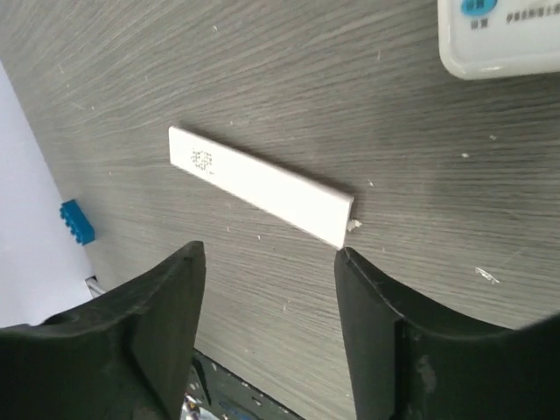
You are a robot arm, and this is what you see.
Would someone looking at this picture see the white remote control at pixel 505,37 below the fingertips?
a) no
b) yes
a)
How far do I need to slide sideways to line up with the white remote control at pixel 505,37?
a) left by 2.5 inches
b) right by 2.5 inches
b)
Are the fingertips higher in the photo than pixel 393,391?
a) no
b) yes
b)
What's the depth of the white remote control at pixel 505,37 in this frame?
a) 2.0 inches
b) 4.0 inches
b)
